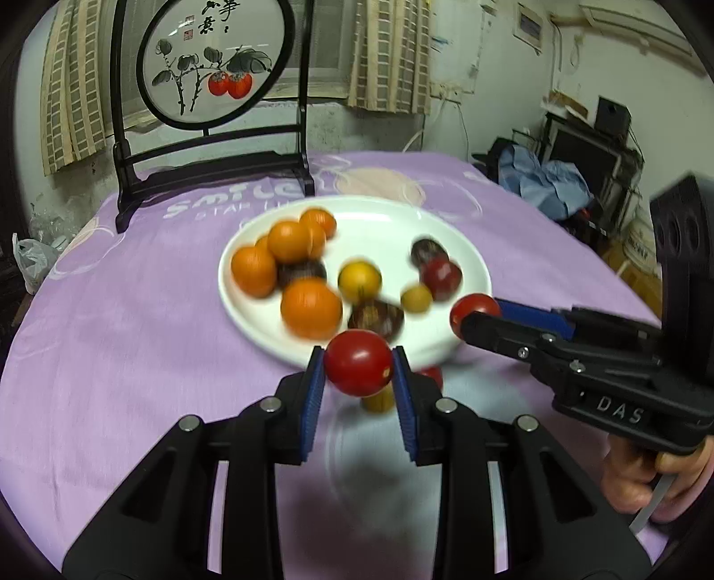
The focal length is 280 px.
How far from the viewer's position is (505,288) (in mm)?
281

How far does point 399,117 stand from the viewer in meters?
1.032

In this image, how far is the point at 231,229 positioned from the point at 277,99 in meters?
0.835

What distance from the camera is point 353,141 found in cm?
105.7

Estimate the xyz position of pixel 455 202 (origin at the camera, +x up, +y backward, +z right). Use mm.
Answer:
(137, -435, 169)

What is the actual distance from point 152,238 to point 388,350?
36.2 centimetres

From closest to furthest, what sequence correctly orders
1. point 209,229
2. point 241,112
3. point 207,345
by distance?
1. point 207,345
2. point 209,229
3. point 241,112

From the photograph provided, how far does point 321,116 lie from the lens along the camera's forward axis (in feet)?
3.114

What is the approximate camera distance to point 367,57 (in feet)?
2.232

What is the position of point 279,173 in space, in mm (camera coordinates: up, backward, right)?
(213, -489, -150)

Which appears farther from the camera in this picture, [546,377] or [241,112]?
[241,112]

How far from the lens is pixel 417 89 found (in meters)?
0.832

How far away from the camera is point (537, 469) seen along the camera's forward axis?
0.145 ft

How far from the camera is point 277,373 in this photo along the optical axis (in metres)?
0.187

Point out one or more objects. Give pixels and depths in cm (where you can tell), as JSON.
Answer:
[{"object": "yellow tomato", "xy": [359, 279], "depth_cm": 21.8}, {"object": "red cherry tomato", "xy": [358, 368], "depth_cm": 10.4}, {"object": "white plate", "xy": [250, 312]}, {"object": "purple cloth", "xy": [134, 357], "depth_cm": 17.0}, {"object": "red fruit", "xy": [432, 375]}, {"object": "dark red tomato", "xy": [442, 279], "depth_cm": 22.9}]

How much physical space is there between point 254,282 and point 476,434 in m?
0.196

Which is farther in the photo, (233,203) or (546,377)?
(233,203)

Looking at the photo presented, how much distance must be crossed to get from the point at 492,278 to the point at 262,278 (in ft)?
0.815
